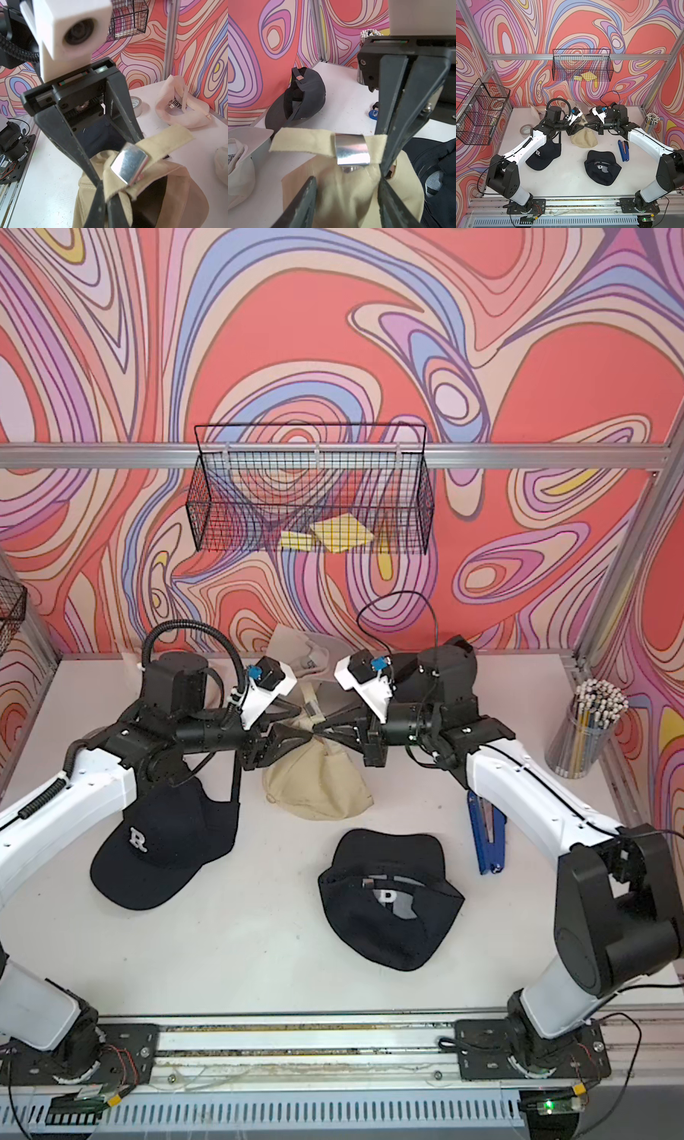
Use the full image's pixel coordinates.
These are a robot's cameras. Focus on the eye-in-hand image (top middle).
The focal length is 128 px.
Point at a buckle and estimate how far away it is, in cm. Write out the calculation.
Location: (351, 151)
Opposite edges: (335, 154), (367, 146)
Apparent span = sqrt((367 - 335)**2 + (154 - 146)**2) = 33 px
Physical span ~ 2.1 cm
Distance = focal length * physical span / apparent span = 128 * 2.1 / 33 = 8.1 cm
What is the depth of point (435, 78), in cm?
8.3
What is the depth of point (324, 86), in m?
0.415
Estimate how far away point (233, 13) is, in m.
0.349
